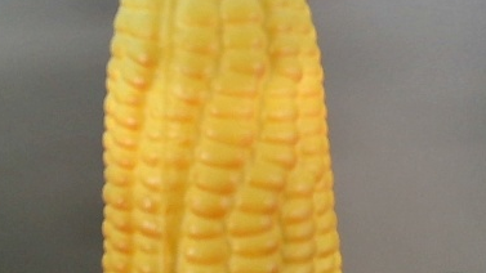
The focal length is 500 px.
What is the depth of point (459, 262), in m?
0.32
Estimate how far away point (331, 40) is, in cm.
29.0
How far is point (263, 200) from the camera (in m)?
0.09
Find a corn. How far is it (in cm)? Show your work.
Position in the image: (222, 255)
Endpoints: (107, 89), (322, 89)
Size in the image = 322 - 107 = 215 px
Physical size ≈ 4.3 cm
Distance = focal length × physical size / size in the image = 500 × 4.3 / 215 = 10.0 cm
